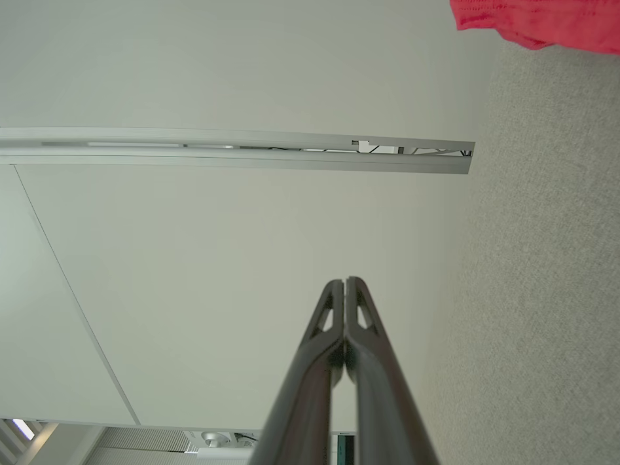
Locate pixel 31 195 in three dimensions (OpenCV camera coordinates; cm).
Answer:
(-67.4, -8.8, 83.3)

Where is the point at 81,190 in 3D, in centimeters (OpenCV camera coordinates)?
(-53.8, -9.8, 81.2)

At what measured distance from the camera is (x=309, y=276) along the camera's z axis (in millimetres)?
852

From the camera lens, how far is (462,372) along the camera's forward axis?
1.095ft

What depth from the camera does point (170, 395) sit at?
1.130 m

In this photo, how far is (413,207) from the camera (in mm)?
734

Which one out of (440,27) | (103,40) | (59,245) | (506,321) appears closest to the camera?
(506,321)

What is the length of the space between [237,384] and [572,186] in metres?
1.115

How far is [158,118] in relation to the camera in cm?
72.7

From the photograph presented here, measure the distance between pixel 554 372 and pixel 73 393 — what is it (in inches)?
58.39

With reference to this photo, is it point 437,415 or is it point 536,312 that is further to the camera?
point 437,415

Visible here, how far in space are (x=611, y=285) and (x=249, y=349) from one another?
38.18 inches

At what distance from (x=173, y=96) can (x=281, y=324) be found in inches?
24.46

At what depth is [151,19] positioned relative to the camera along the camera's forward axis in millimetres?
642

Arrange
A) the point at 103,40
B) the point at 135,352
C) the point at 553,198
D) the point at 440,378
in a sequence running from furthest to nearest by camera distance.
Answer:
1. the point at 135,352
2. the point at 103,40
3. the point at 440,378
4. the point at 553,198

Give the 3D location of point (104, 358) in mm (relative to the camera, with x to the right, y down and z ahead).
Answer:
(-668, 411, 1067)

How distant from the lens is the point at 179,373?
3.516ft

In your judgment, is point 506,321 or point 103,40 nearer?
point 506,321

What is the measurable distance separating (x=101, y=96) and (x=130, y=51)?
0.392 feet

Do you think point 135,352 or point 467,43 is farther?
point 135,352

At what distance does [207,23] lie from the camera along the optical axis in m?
0.634

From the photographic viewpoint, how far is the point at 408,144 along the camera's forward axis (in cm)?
68.1

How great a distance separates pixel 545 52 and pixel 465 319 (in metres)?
0.256
